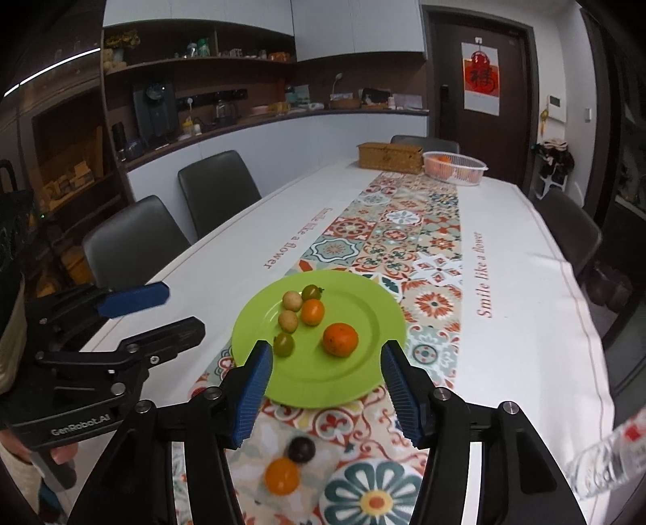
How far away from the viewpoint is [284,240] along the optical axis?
51.1 centimetres

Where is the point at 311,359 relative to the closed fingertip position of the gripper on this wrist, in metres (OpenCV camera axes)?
(-0.019, 0.058, 0.150)

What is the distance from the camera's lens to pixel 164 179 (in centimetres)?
81.3

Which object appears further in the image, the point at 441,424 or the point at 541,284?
the point at 541,284

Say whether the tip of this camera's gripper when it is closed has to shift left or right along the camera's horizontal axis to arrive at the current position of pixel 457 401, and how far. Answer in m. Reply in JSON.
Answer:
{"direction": "right", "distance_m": 0.044}

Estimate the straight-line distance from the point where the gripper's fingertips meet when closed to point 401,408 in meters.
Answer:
0.055

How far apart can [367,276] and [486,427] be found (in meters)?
0.341

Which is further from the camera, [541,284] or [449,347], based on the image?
[541,284]

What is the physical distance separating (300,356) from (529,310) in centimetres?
35.7

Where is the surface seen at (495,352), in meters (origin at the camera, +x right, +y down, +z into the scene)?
(0.216, 0.096, 0.256)

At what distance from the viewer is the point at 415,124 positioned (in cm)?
146.1

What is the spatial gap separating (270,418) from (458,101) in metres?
2.382

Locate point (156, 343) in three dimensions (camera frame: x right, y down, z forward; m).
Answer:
(-0.087, 0.033, 0.103)

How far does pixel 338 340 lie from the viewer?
0.262 metres

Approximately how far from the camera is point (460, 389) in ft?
0.753

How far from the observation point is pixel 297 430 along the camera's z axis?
0.707ft

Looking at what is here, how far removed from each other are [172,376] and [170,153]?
955mm

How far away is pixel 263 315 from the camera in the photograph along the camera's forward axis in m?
0.329

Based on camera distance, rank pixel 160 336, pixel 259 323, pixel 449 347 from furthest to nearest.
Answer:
pixel 259 323 > pixel 449 347 > pixel 160 336

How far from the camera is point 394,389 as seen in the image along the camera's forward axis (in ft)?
0.315

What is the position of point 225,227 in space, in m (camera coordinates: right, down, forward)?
(-0.264, -0.131, 0.601)

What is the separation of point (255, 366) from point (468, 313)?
31.7 centimetres

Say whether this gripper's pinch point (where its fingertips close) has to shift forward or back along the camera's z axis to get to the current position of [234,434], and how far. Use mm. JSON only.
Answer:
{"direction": "back", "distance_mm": 67}

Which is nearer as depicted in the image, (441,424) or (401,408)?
(441,424)

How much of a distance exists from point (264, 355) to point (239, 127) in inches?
53.76

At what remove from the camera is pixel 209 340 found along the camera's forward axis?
31.5cm

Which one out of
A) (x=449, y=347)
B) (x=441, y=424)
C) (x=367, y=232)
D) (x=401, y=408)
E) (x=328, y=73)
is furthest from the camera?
(x=328, y=73)
